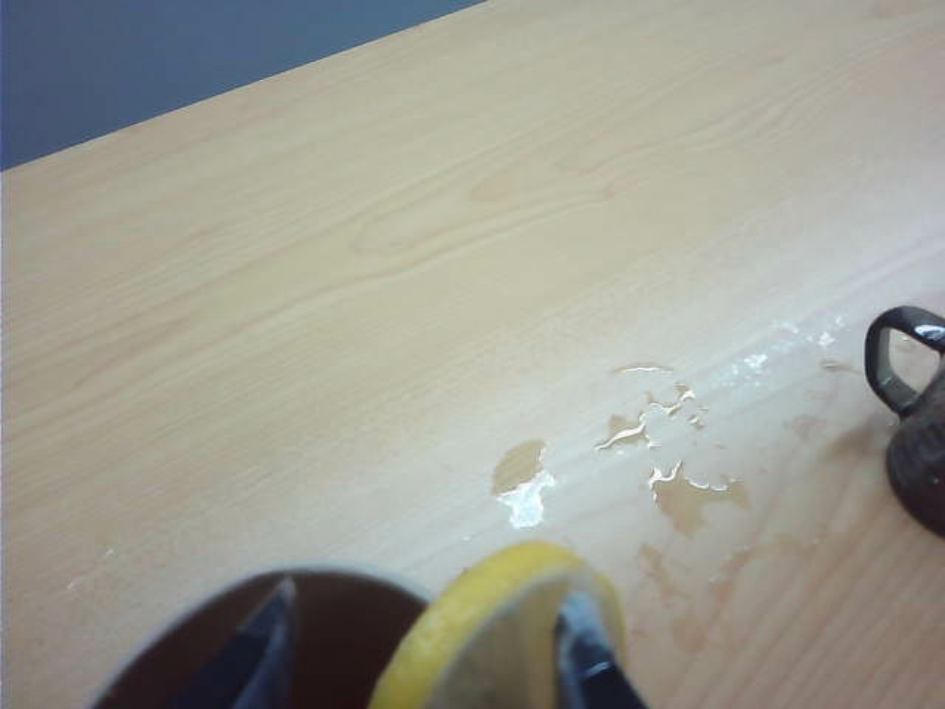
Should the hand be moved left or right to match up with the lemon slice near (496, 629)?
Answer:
I'm going with right.
